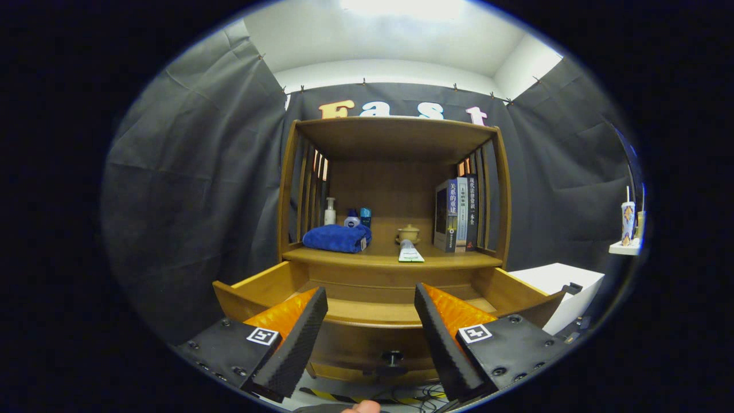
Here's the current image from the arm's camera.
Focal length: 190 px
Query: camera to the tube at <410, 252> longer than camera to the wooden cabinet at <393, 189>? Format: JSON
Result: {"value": false}
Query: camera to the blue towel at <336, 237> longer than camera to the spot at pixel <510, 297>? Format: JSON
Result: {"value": true}
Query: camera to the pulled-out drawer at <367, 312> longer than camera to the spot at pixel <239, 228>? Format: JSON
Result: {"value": false}
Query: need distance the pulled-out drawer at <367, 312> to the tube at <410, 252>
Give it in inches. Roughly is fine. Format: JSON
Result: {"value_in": 8}
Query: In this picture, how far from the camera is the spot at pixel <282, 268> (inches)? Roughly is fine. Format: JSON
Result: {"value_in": 15}
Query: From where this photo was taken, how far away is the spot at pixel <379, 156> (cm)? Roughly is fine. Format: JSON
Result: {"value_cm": 73}
